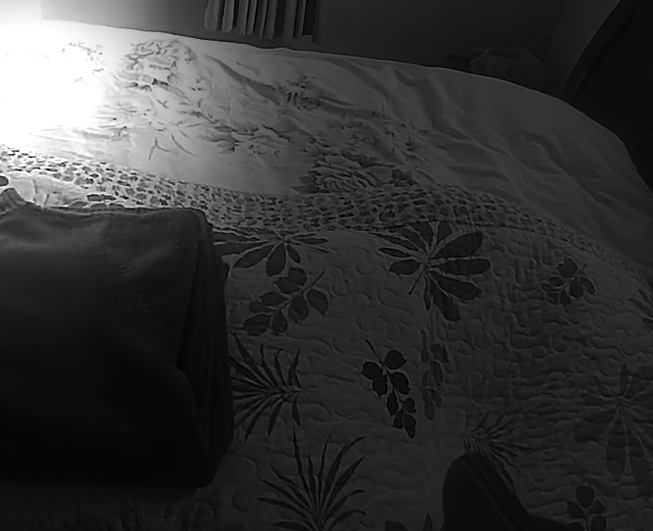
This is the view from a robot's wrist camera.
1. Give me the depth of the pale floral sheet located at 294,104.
roughly 1.343 meters
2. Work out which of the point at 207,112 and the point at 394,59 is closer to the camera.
the point at 207,112
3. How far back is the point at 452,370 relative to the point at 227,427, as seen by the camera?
roughly 0.228 meters
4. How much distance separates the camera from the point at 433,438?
roughly 0.596 meters
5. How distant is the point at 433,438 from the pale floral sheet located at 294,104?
roughly 0.941 meters
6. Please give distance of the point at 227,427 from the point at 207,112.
roughly 0.974 meters
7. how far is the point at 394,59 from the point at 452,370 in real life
roughly 1.809 meters
